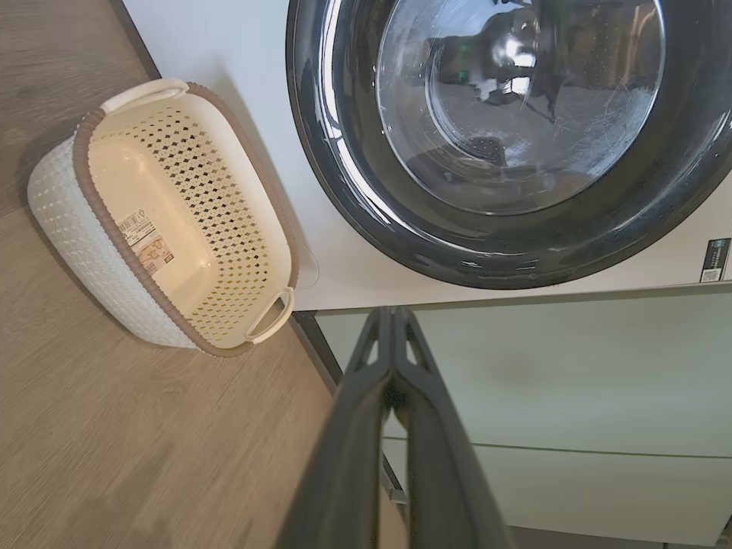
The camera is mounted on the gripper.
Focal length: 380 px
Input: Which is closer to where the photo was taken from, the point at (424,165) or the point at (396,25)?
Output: the point at (396,25)
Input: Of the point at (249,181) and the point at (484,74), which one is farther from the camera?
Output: the point at (249,181)
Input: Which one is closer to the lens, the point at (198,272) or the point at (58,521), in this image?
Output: the point at (58,521)
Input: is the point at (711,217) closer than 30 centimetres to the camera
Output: no
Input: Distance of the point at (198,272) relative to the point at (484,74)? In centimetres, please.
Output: ~46.7 centimetres
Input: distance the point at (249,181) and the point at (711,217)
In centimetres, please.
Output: ~56.6 centimetres
